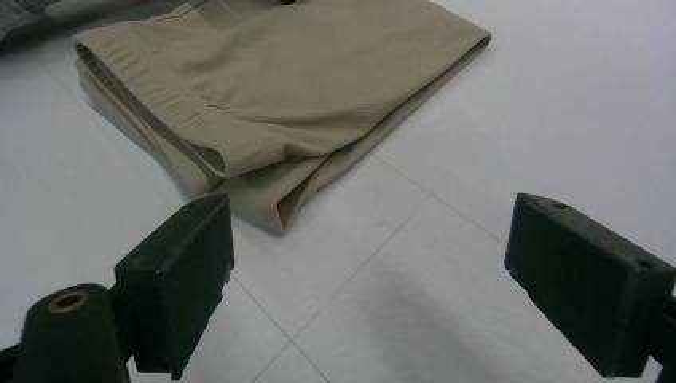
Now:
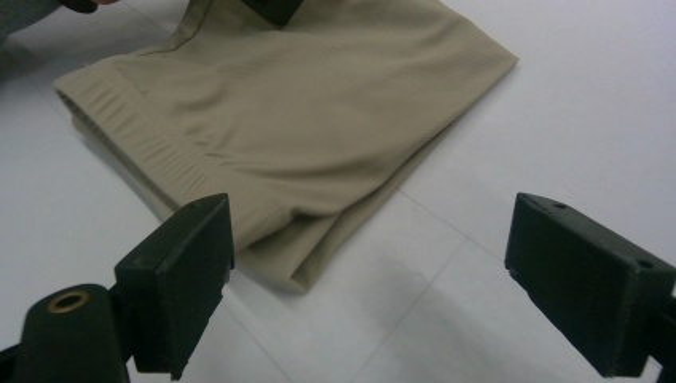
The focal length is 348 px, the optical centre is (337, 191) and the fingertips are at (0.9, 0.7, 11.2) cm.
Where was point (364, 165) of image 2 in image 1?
[350, 116]
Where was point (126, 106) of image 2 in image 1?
[140, 61]
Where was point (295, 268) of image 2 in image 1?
[282, 196]
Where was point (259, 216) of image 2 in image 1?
[256, 146]
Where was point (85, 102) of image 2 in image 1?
[102, 54]
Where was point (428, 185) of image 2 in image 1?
[401, 147]
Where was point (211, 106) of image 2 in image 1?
[216, 67]
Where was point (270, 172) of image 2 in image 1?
[267, 119]
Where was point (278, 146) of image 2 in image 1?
[274, 100]
